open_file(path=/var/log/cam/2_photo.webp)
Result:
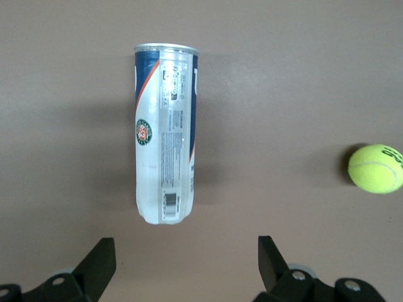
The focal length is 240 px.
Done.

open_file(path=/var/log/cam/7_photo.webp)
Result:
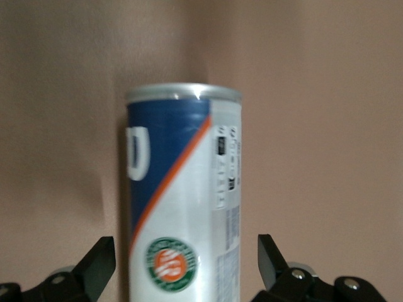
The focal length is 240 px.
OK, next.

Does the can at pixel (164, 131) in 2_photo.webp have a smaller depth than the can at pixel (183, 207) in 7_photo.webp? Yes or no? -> No.
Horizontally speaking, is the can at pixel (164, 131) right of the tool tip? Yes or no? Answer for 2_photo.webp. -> No.
